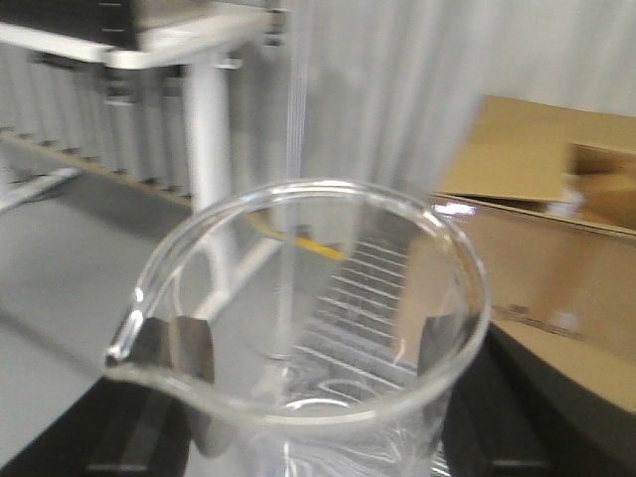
> How far is the surface at [325, 99] to the surface at [506, 62]? Measure in m.
approximately 0.56 metres
> Would the surface at [571, 144] be more than 2 metres from the camera in this shot?
nope
> Find the depth of the surface at [325, 99]. Measure in m.
approximately 1.61 metres
> How much depth separates the surface at [207, 161] from the surface at [420, 149]? Measure in m.
approximately 0.32 metres
> How far away does the surface at [506, 62] sit from the point where this was shot? Measure in m.
approximately 1.37 metres
> Please give distance of the surface at [571, 144] from the surface at [420, 149]. Measure in m.
approximately 0.51 metres
> What's the depth of the surface at [417, 150] in this frame? Measure in m.
approximately 1.62 metres
